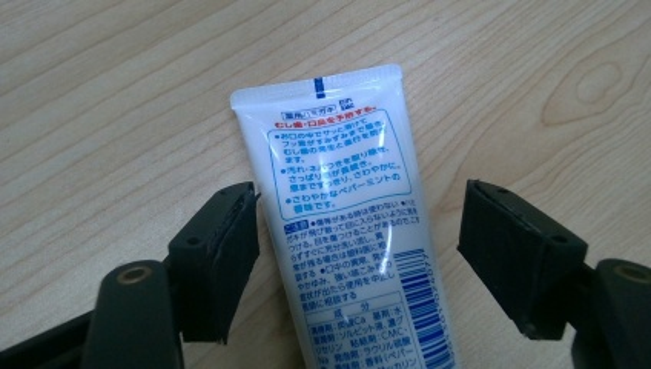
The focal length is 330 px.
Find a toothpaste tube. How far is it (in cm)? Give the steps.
Position in the image: (346, 231)
Edges: (272, 243), (424, 214)
Apparent span = √((424 - 272)² + (243 - 214)²) = 155 px
True span ≈ 5.2 cm
Distance from the camera = focal length × true span / apparent span = 330 × 5.2 / 155 = 11.1 cm
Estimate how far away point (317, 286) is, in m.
0.104
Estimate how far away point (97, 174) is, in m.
0.114
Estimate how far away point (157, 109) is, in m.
0.119
